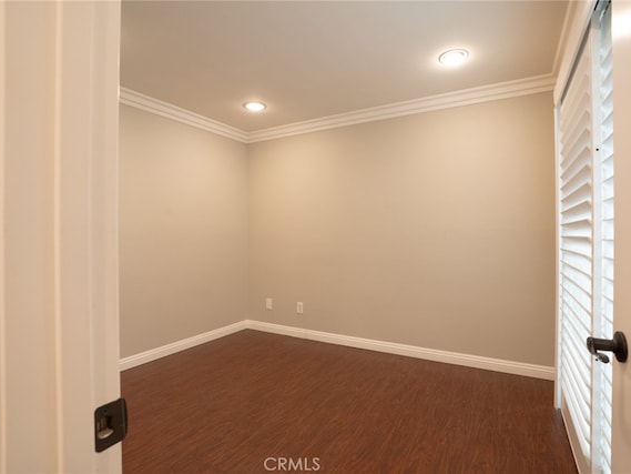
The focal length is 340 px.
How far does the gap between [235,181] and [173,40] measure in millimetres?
2036

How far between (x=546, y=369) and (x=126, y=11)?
3869 millimetres

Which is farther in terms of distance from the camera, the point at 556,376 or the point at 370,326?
the point at 370,326

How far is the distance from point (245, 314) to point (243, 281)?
432 mm

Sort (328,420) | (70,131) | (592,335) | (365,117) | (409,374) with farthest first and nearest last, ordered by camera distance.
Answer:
(365,117), (409,374), (328,420), (592,335), (70,131)

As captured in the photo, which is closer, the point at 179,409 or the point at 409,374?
the point at 179,409

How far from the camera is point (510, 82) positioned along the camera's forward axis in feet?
9.30

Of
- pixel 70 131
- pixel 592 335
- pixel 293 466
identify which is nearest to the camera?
pixel 70 131

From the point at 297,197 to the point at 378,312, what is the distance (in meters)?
1.58

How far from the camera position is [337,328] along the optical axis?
148 inches

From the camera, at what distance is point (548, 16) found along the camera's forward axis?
1980 mm

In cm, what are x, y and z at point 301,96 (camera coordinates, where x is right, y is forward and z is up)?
(-13, 316, 130)

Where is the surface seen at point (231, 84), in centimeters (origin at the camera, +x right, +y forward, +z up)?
(-72, 293, 129)

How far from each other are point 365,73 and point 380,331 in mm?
2421

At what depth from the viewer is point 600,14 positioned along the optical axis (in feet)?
4.37

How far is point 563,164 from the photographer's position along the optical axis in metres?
2.02

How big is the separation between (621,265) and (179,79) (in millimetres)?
3051

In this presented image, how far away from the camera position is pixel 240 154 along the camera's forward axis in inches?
168

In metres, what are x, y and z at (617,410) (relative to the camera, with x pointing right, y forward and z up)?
(0.78, 0.88, -0.45)

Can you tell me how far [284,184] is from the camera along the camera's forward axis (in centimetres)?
408

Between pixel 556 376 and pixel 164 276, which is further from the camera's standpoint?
pixel 164 276

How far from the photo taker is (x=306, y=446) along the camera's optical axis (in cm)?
197

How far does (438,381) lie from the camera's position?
2.79 m
